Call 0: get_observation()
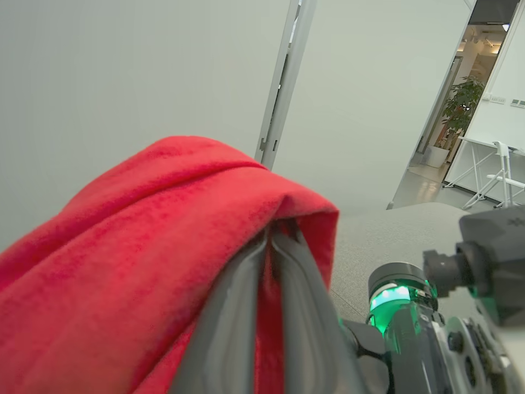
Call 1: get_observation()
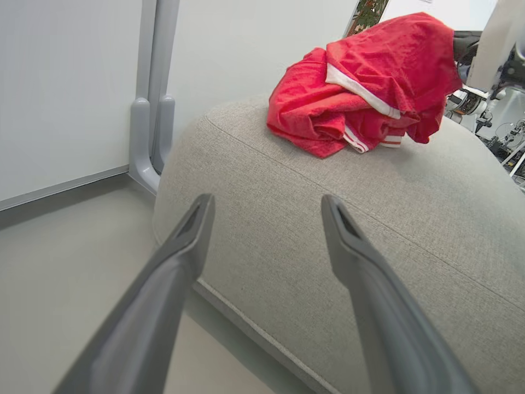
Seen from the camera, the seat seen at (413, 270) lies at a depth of 0.255 m.
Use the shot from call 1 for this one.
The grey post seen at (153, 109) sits 0.616 m from the camera.
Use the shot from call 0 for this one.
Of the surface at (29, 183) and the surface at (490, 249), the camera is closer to the surface at (490, 249).
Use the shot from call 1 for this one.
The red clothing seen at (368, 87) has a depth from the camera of 0.304 m.
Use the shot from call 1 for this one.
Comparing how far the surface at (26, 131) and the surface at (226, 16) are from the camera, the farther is the surface at (226, 16).
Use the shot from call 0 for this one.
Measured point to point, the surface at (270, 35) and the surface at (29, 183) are 0.631 m apart.
